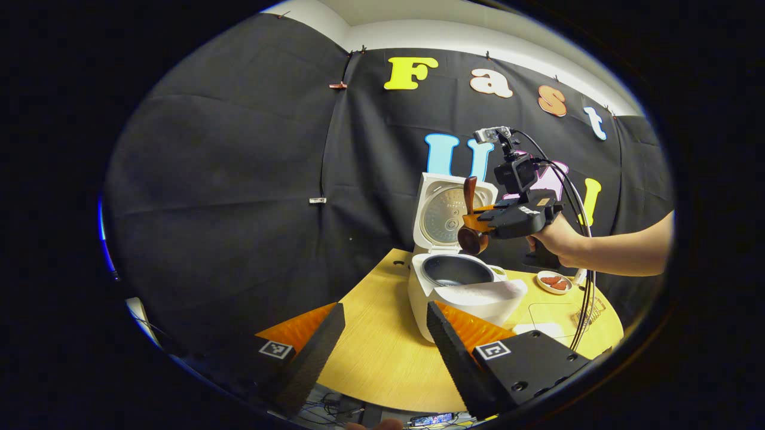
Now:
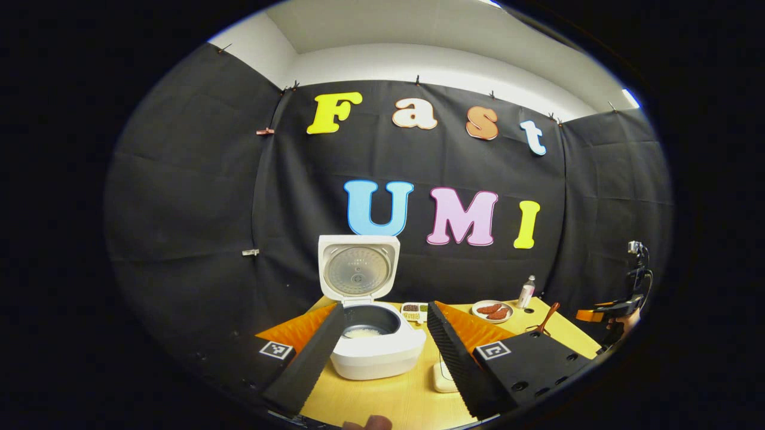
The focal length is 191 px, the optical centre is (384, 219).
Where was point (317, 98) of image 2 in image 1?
[390, 59]
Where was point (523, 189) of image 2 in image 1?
[588, 167]
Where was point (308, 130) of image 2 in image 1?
[386, 86]
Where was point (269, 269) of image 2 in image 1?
[334, 219]
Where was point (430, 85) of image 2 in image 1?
[500, 61]
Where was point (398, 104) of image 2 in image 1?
[473, 72]
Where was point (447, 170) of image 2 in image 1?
[524, 136]
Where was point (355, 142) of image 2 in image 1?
[435, 100]
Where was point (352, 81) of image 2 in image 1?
[424, 48]
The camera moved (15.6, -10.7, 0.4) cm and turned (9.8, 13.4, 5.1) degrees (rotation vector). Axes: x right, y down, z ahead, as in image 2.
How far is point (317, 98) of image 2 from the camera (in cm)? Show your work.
Match in image 1: (390, 59)
Lens distortion: too large to triangulate
Depth ≈ 84.4 cm
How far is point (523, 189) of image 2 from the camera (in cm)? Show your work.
Match in image 1: (588, 167)
Lens distortion: too large to triangulate
Depth ≈ 80.3 cm
